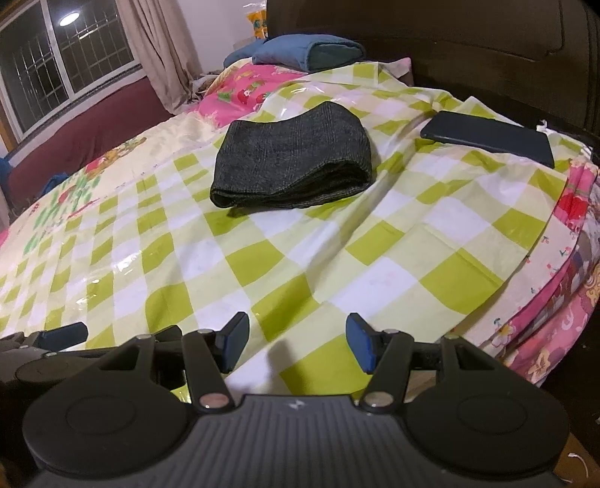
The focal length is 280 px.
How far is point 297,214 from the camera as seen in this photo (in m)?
0.35

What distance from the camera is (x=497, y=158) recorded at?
309mm

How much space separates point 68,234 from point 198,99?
5.940ft

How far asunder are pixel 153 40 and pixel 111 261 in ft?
6.74

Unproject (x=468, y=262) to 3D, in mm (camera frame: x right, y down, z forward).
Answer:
(133, 9, 186)

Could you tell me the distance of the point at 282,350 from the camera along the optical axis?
6.90 inches

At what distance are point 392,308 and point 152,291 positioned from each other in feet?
0.86

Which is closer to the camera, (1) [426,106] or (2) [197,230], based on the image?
(2) [197,230]

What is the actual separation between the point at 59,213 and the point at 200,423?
0.95 metres

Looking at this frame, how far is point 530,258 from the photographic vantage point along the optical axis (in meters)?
0.18

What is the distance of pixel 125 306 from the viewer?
29.6cm

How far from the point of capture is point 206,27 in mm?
1657

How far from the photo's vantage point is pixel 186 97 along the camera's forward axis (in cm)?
181.3

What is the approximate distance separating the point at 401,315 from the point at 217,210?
0.31 m

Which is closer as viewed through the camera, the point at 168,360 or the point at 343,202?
the point at 168,360

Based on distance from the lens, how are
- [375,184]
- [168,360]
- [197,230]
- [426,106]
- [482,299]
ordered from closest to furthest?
1. [168,360]
2. [482,299]
3. [375,184]
4. [197,230]
5. [426,106]

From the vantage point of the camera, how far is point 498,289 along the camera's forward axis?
0.17 m

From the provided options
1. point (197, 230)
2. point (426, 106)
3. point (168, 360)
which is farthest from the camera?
point (426, 106)

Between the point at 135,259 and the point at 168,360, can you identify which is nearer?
the point at 168,360

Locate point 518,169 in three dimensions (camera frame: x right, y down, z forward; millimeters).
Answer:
(294, -109, 271)

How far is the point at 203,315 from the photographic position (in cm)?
26.1

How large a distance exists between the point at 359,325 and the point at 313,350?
0.202ft

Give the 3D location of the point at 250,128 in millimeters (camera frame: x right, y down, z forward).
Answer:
(-77, -209, 440)
